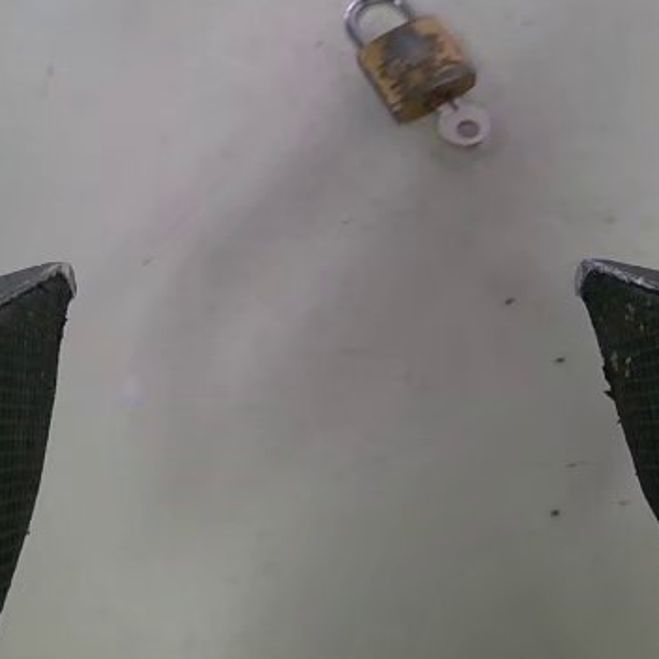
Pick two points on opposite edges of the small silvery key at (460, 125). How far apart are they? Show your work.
True size ≈ 1.2 cm
Opposite edges: (440, 135), (486, 113)
Size in the image = √((486 - 440)² + (135 - 113)²) = 51 px
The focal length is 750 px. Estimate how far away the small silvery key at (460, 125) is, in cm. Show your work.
Distance from the camera = focal length × true size / size in the image = 750 × 1.2 / 51 = 17.6 cm
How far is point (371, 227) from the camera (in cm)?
17.0
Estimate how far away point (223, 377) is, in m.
0.161
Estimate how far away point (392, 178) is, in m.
0.174
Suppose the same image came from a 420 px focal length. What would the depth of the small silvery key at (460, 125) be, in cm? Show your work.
Distance from the camera = focal length × true size / size in the image = 420 × 1.2 / 51 = 9.9 cm
